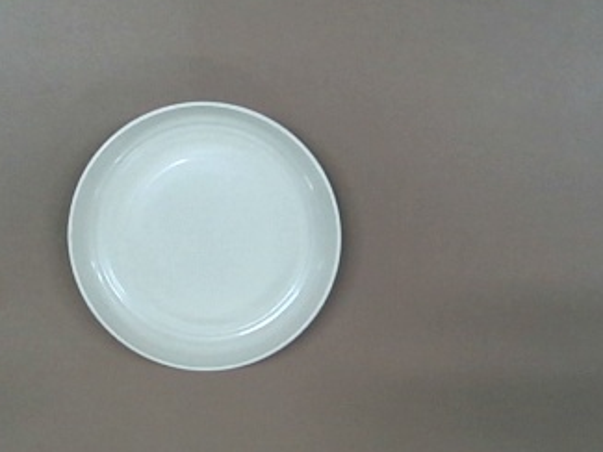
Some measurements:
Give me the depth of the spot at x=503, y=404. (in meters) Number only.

0.571

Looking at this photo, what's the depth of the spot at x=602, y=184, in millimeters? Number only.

551

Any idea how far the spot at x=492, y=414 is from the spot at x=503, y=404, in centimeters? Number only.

1.1

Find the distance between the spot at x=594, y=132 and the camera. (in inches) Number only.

21.5

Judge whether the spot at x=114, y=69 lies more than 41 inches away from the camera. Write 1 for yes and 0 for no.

0

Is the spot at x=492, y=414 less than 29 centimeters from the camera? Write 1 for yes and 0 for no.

0

